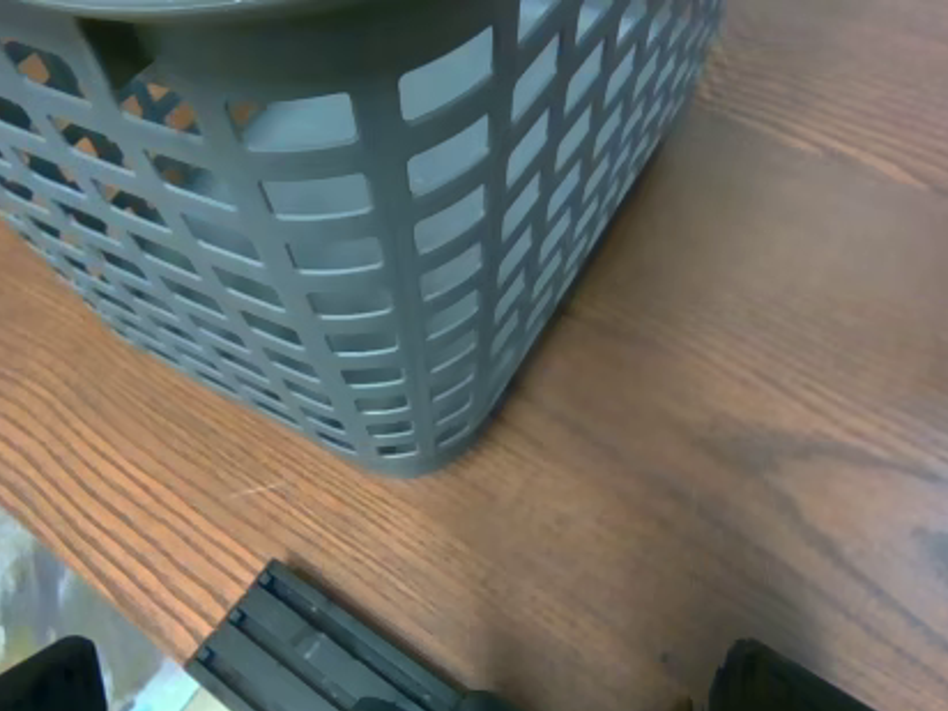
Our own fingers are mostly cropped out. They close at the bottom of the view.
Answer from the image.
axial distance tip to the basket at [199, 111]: 10.1 cm.
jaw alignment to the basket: Left: 4.3 cm; up: 6.1 cm.
